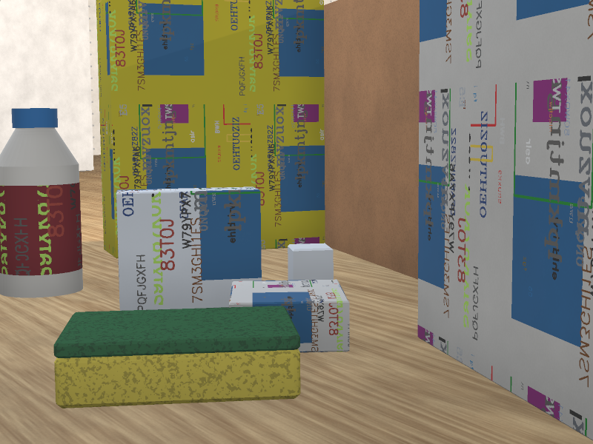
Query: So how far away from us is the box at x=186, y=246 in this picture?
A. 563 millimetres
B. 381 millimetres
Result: A. 563 millimetres
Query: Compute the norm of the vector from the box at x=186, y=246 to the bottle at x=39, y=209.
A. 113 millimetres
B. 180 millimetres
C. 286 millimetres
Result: A. 113 millimetres
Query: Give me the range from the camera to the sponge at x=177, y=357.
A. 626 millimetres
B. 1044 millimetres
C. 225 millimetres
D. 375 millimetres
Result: D. 375 millimetres
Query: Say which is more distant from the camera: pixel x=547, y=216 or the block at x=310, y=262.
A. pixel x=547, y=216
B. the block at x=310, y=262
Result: B. the block at x=310, y=262
